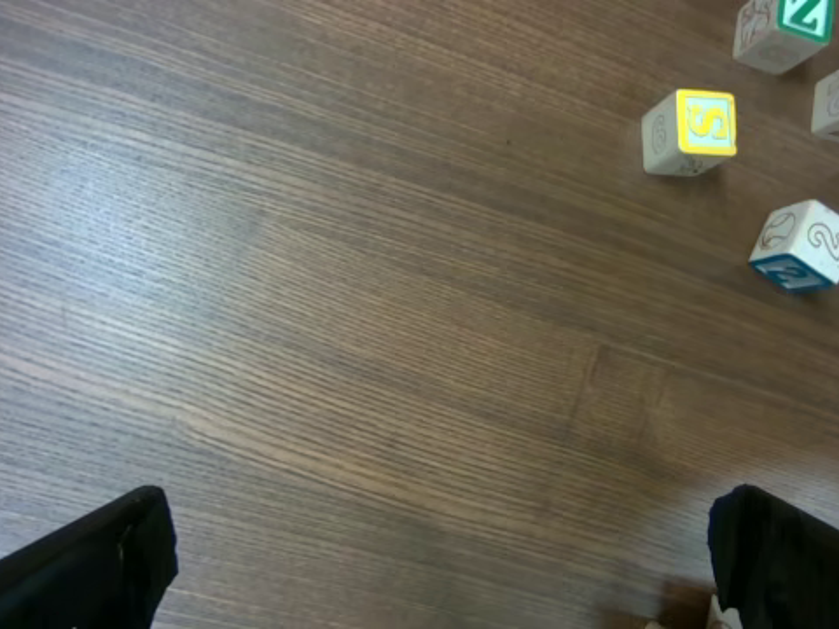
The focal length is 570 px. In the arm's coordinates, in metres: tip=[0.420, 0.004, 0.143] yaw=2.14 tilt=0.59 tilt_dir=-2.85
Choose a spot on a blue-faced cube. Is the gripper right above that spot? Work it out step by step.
Blue-faced cube: pixel (806, 241)
Going straight down, the gripper lands at: (386, 430)
Error right in the picture ≈ 0.189 m
Error up in the picture ≈ 0.087 m
Picture right, in the arm's axes = (cos(yaw), sin(yaw)) = (cos(2.14), sin(2.14)) = (-0.539, 0.842)
Picture up, in the arm's axes = (-sin(yaw), cos(yaw)) = (-0.842, -0.539)
Move = error right × picture right + error up × picture up = 0.189 × (-0.539, 0.842) + 0.087 × (-0.842, -0.539) = (-0.175, 0.112) m
Target = tip + move = (0.420, 0.004) + (-0.175, 0.112) = (0.245, 0.116) m
Length of the move = √((-0.175)² + 0.112²) = 0.208 m
Lined up (within 0.02 m)? 0.208 ≥ 0.02, so no
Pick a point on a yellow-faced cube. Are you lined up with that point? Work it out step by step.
Yellow-faced cube: pixel (689, 130)
Going straight down, the gripper lands at: (386, 430)
Error right in the picture ≈ 0.128 m
Error up in the picture ≈ 0.134 m
Picture right, in the arm's axes = (cos(yaw), sin(yaw)) = (cos(2.14), sin(2.14)) = (-0.539, 0.842)
Picture up, in the arm's axes = (-sin(yaw), cos(yaw)) = (-0.842, -0.539)
Move = error right × picture right + error up × picture up = 0.128 × (-0.539, 0.842) + 0.134 × (-0.842, -0.539) = (-0.182, 0.036) m
Target = tip + move = (0.420, 0.004) + (-0.182, 0.036) = (0.238, 0.040) m
Length of the move = √((-0.182)² + 0.036²) = 0.186 m
Lined up (within 0.02 m)? 0.186 ≥ 0.02, so no
